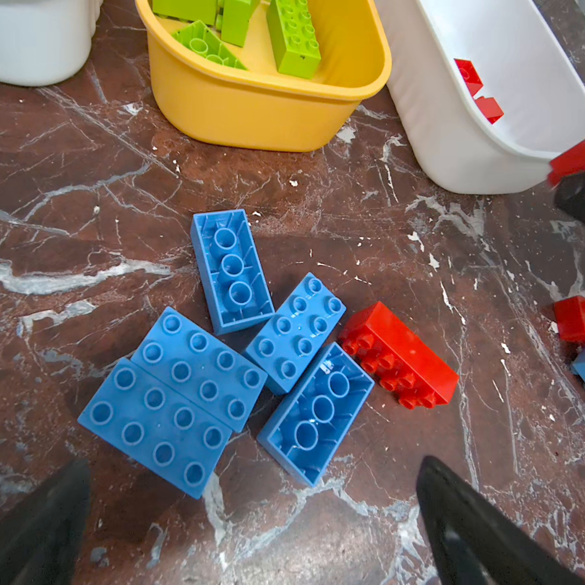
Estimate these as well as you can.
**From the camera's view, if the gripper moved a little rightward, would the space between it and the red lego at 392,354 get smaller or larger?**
smaller

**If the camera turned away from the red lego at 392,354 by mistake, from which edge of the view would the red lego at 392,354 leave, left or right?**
right

